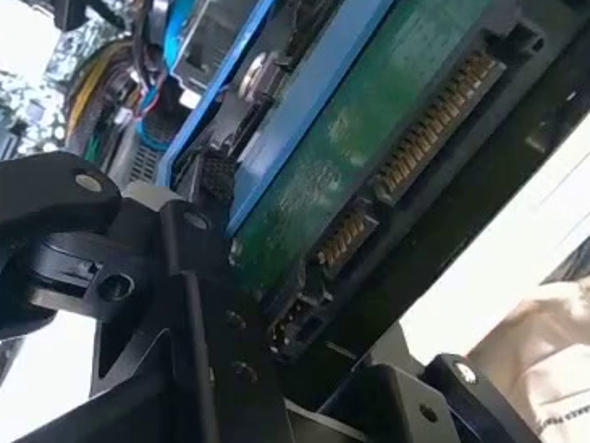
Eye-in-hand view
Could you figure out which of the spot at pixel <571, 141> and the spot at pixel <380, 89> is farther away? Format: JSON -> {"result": "spot at pixel <571, 141>"}
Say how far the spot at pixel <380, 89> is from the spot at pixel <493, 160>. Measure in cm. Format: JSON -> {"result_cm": 2.5}
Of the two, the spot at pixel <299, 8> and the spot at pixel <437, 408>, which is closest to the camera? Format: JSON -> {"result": "spot at pixel <437, 408>"}
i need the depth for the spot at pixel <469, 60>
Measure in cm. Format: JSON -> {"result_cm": 9.2}
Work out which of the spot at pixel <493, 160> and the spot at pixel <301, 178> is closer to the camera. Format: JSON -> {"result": "spot at pixel <493, 160>"}
